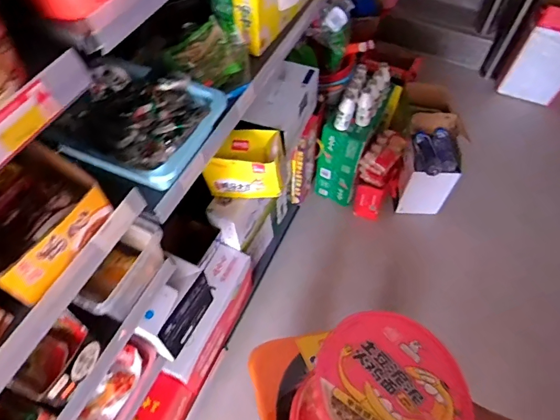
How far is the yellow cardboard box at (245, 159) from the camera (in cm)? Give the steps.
Edge pixels: (202, 172), (287, 172)
Real size ~ 22.4 cm
Apparent size = 287 - 202 = 85 px
Focal length ~ 410 px
Distance from the camera = focal length * real size / apparent size = 410 * 22.4 / 85 = 108.0 cm
